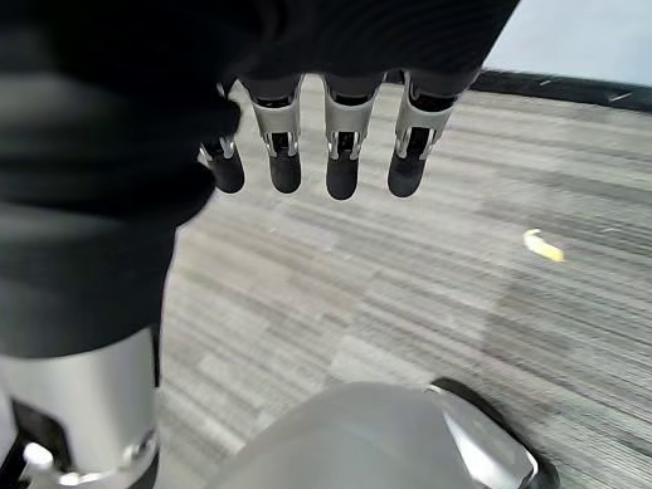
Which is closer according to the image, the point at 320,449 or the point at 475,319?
the point at 320,449

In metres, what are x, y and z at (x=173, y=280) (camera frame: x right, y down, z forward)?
(-0.369, 0.089, 0.948)

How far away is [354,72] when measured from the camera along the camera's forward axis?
0.309ft

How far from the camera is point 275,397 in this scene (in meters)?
0.701

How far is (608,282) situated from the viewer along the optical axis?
546mm

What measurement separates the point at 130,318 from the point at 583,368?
1.985ft

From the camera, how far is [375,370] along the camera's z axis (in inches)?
25.08

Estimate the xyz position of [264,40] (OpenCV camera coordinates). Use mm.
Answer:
(-11, -36, 75)

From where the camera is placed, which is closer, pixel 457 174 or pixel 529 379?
pixel 529 379

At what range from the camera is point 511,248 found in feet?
2.020

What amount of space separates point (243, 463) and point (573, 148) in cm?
65.8

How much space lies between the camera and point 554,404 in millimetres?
519

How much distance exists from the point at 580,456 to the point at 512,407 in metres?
0.090

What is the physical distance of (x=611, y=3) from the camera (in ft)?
1.796

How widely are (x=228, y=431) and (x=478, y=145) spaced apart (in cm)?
68.5

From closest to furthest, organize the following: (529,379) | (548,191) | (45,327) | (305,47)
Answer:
(45,327)
(305,47)
(529,379)
(548,191)

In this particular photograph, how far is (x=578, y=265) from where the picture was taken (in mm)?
569

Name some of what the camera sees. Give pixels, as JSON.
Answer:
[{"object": "small yellow scrap", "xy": [543, 248]}]
